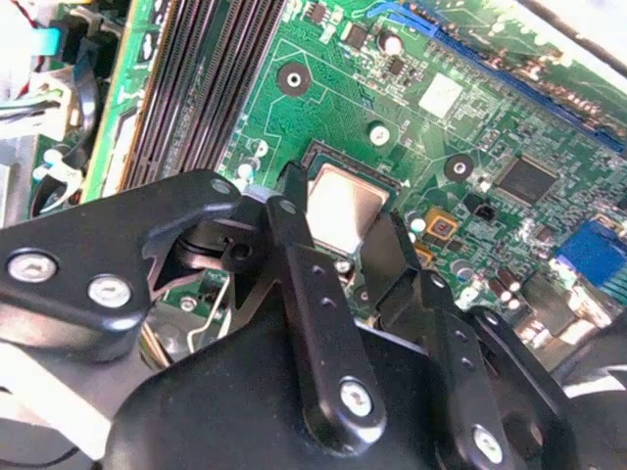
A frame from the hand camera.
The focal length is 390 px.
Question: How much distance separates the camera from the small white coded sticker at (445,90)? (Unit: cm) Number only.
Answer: 14.2

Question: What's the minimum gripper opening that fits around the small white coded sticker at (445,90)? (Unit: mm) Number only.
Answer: 11

